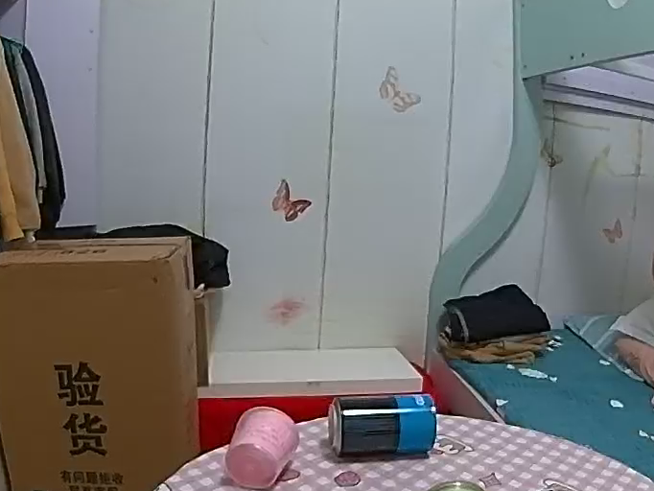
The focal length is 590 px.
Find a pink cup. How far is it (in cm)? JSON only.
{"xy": [262, 449], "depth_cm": 57.2}
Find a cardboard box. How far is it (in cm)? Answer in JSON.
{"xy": [86, 327], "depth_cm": 118.7}
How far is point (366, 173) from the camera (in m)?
1.89
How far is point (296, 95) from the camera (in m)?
1.79
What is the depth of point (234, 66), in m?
1.74
